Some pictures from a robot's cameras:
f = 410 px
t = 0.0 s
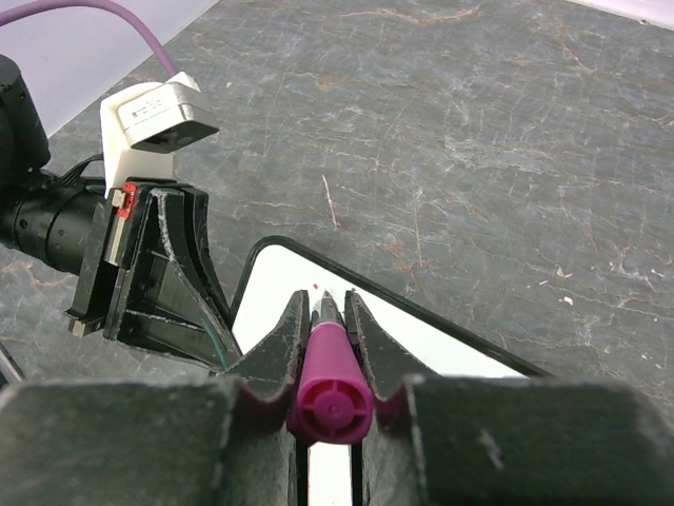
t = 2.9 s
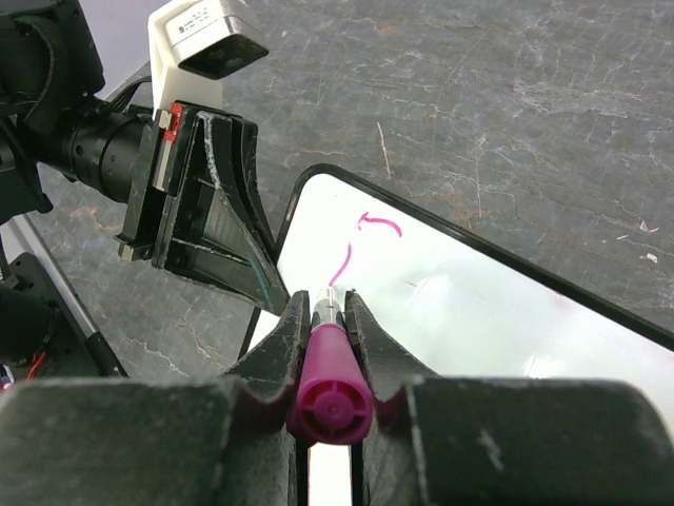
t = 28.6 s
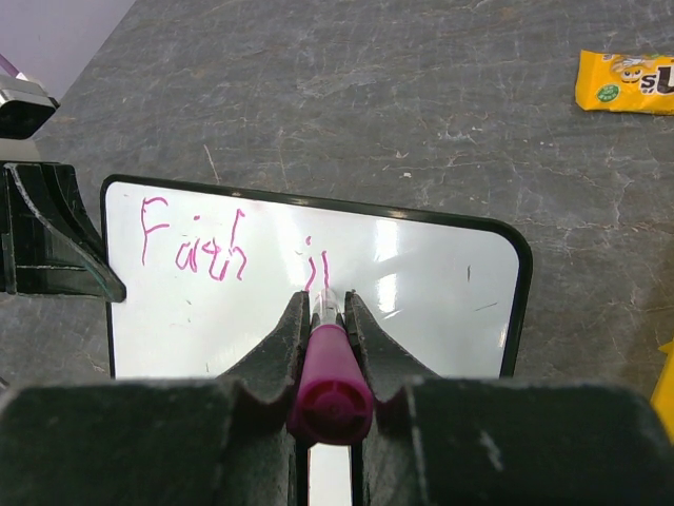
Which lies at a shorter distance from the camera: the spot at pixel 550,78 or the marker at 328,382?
the marker at 328,382

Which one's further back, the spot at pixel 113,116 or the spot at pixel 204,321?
the spot at pixel 113,116

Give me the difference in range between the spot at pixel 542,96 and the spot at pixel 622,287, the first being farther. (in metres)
0.083 meters

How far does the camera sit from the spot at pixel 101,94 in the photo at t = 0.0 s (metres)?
0.573 meters

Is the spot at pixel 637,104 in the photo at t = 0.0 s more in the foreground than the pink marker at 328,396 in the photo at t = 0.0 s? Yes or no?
no

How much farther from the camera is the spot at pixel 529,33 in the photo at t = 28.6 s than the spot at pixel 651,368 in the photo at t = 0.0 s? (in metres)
0.101 meters

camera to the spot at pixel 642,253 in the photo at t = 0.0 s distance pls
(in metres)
0.344 meters

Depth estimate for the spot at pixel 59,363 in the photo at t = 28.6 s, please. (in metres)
0.430 meters

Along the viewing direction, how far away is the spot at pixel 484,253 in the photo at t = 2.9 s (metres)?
0.182 meters

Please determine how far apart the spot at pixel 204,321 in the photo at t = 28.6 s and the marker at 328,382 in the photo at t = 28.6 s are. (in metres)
0.227 meters

